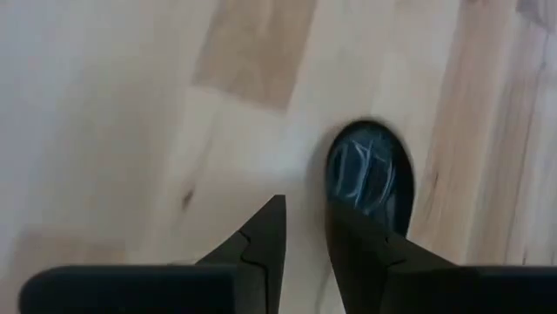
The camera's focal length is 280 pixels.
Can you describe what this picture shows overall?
A dark, rounded, shiny object sits on a pale surface with a wood grain pattern. The black fingers of a gripper reach in from the bottom edge, and one of them partly overlaps the object. The picture is somewhat blurry.
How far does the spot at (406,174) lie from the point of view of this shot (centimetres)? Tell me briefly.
It's about 14.6 centimetres away.
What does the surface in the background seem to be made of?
Wood, or something wood-like
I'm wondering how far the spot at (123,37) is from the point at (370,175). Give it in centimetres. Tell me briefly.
I get 12.7 centimetres.
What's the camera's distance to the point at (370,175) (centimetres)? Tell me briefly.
Estimated at 13.7 centimetres.
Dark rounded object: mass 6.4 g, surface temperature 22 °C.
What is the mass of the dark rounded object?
The dark rounded object has a mass of 6.4 g.
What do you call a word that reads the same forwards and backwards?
A word that reads the same in both directions is called a palindrome.
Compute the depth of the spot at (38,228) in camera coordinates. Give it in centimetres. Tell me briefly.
About 11.0 centimetres.
